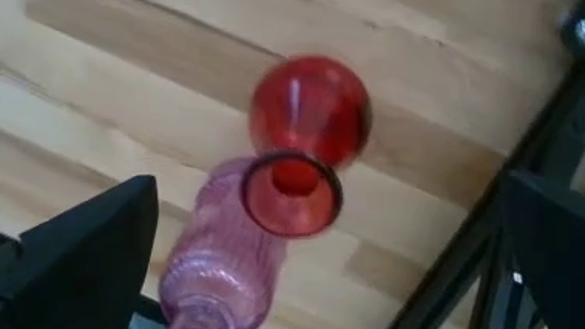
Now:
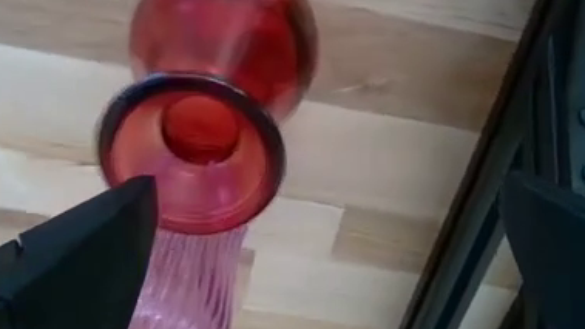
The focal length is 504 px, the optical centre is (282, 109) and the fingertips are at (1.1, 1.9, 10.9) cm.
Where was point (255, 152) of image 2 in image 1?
[325, 198]
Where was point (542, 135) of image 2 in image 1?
[505, 231]
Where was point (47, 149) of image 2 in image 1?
[163, 148]
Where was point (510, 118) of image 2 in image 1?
[491, 207]
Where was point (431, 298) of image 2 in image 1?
[406, 323]
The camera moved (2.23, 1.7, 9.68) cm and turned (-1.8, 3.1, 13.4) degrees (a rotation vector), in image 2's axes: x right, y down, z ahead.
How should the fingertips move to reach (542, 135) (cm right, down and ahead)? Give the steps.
Same point in image 1: (505, 231)
Lens distortion: small
Without the rotation = (505, 231) rotated by (1.8, -3.1, -13.4) degrees = (492, 162)
Parallax in x = 492 − 542 = -50 px
Pixels from centre = 492 − 282 = 210 px
Depth = (focal length × move right − pixels from centre × move ahead) ÷ parallax = (504 × 2.23 − 210 × 9.68) ÷ (-50) = (1123.92 − 2032.8) ÷ (-50) = -908.88 ÷ (-50) = 18.2 cm
Right of the camera = (x − centre x) × depth ÷ focal length = (542 − 282) × 18.2 ÷ 504 = 9.4 cm
Down from the camera = (y − centre y) × depth ÷ focal length = (135 − 109) × 18.2 ÷ 504 = 0.9 cm
Offset = (right, down, depth) − fingertips = (9.4, 0.9, 18.2) − (1.1, 1.9, 10.9) = (8.3, -1.0, 7.3) cm
Would closing now pinch that exact spot? no
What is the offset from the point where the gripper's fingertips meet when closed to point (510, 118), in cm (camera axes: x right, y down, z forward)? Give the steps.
Same point in image 1: (491, 207)
Lens distortion: small
Without the rotation = (491, 207) rotated by (1.8, -3.1, -13.4) degrees = (474, 142)
Parallax in x = 474 − 510 = -36 px
Pixels from centre = 474 − 282 = 192 px
Depth = (focal length × move right − pixels from centre × move ahead) ÷ parallax = (504 × 2.23 − 192 × 9.68) ÷ (-36) = (1123.92 − 1858.56) ÷ (-36) = -734.64 ÷ (-36) = 20.4 cm
Right of the camera = (x − centre x) × depth ÷ focal length = (510 − 282) × 20.4 ÷ 504 = 9.2 cm
Down from the camera = (y − centre y) × depth ÷ focal length = (118 − 109) × 20.4 ÷ 504 = 0.4 cm
Offset = (right, down, depth) − fingertips = (9.2, 0.4, 20.4) − (1.1, 1.9, 10.9) = (8.1, -1.5, 9.5) cm
Would closing now pinch that exact spot? no
